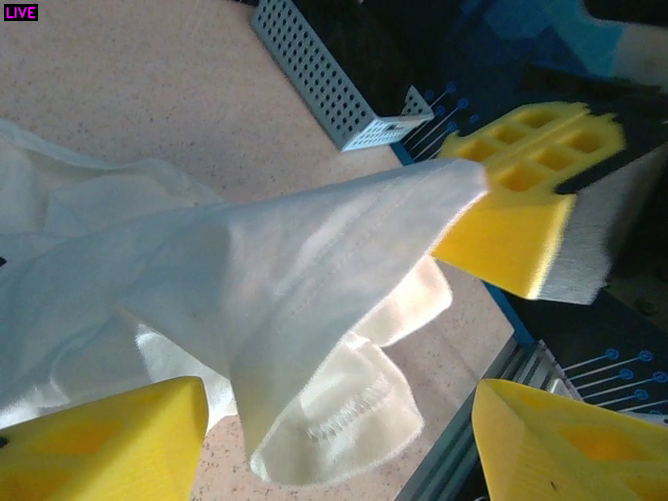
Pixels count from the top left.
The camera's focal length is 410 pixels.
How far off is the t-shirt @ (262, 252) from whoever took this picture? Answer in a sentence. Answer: The distance between the camera and the t-shirt @ (262, 252) comes out to 102 mm.
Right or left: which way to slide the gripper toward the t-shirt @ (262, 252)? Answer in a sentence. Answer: Relative to the end effector, the t-shirt @ (262, 252) falls on the left.
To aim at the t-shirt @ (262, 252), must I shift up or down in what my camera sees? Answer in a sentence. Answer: For pointing at the t-shirt @ (262, 252), the required shift in the wrist image is up.
